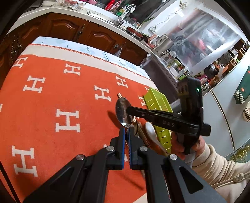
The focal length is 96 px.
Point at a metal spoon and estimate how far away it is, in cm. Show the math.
Location: (121, 112)
Endpoints: (121, 97), (125, 127)
Size in the image = √((125 − 121)² + (127 − 97)²) = 30 px
Physical size ≈ 6.9 cm
Distance from the camera = focal length × physical size / size in the image = 96 × 6.9 / 30 = 22.1 cm
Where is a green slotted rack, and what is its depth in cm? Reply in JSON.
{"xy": [158, 106], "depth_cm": 31.2}
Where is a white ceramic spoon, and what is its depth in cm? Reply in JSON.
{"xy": [150, 131], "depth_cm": 26.5}
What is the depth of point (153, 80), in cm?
91.9
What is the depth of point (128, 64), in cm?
50.2
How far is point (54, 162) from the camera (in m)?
0.10
